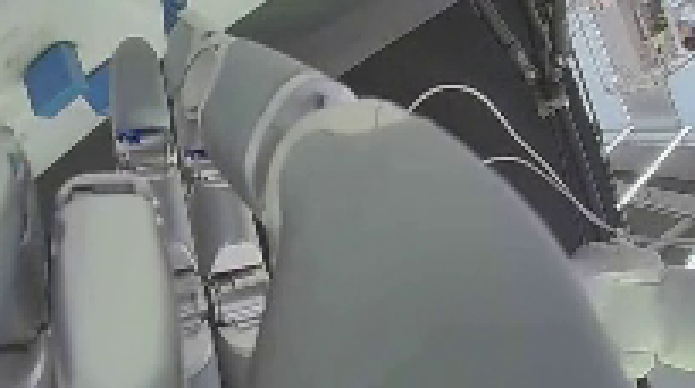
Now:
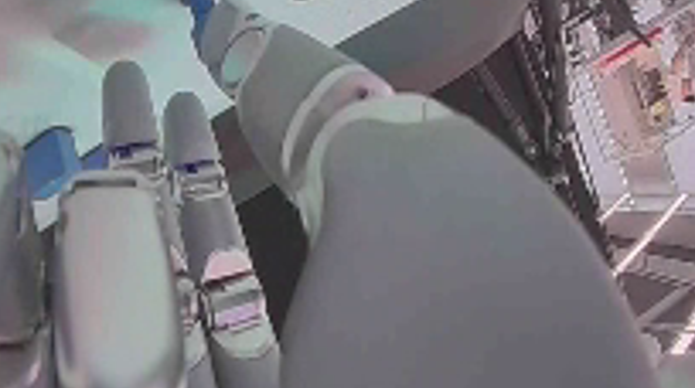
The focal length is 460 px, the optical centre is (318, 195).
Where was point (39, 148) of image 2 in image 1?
[44, 63]
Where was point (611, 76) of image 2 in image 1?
[612, 7]
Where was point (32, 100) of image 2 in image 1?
[38, 12]
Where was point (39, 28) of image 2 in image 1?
out of view
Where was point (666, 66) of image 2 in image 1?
out of view
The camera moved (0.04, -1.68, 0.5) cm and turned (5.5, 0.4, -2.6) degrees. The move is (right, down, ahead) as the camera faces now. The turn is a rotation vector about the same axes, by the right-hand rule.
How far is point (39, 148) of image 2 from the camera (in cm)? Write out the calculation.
Same point in image 1: (44, 63)
Lens distortion: too large to triangulate
Depth by eye: about 16.1 cm
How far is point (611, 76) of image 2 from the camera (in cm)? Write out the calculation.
Same point in image 1: (612, 7)
Lens distortion: too large to triangulate
Depth by eye: about 312.8 cm
